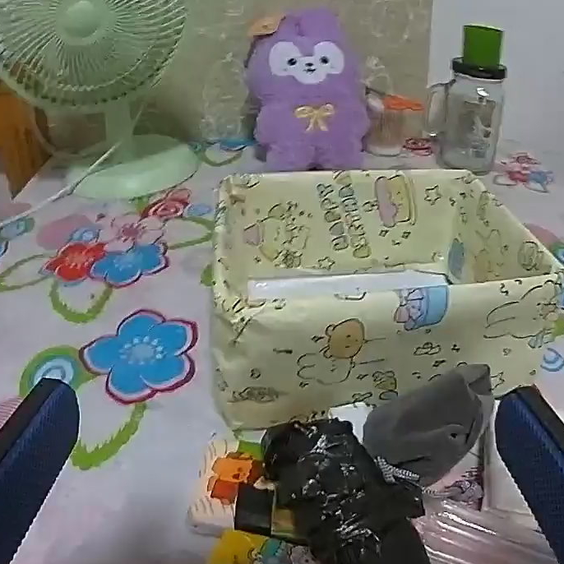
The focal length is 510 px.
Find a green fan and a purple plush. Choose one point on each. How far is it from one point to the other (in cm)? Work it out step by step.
Green fan: pixel (85, 3), depth ≈ 40.1 cm
Purple plush: pixel (313, 122), depth ≈ 57.8 cm
Offset across the image ≈ 23.0 cm
Depth offset = 57.8 - 40.1 = 17.7 cm
Straight-line distance = sqrt(offset across the image^2 + depth offset^2) = sqrt(23.0^2 + 17.7^2) = 29.0 cm
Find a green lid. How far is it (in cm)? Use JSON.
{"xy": [483, 43], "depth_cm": 54.7}
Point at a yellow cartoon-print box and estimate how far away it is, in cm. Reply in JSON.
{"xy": [286, 359], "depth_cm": 24.2}
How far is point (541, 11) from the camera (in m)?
0.644
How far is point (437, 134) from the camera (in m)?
0.642
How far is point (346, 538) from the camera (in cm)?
17.7
